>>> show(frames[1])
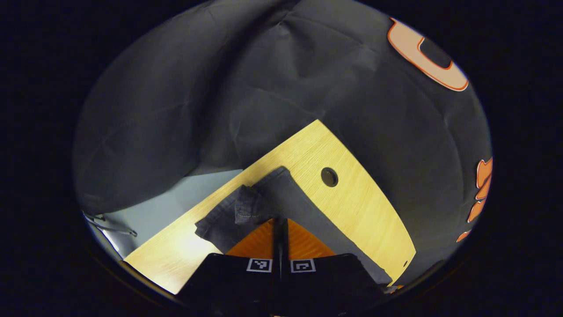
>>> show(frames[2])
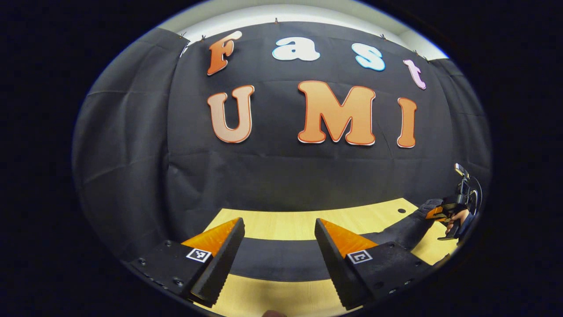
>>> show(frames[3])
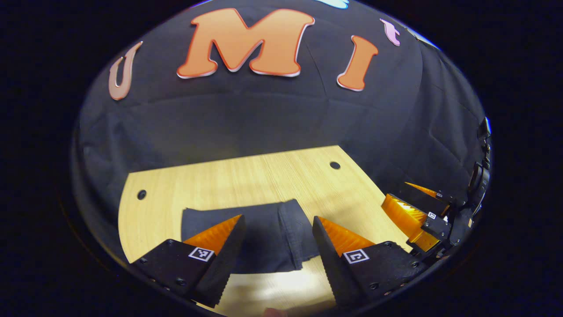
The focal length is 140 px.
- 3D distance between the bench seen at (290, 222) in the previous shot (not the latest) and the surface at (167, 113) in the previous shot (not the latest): 103.9 cm
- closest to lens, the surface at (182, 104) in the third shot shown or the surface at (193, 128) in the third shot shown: the surface at (182, 104) in the third shot shown
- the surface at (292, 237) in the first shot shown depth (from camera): 10.1 cm
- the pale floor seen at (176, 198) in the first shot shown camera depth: 78.7 cm
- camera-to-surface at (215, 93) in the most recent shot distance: 26.4 cm
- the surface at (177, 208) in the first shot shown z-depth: 77.5 cm
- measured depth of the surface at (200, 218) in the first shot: 19.1 cm
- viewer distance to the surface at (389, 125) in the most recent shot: 53.6 cm
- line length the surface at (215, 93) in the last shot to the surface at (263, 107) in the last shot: 13.3 cm
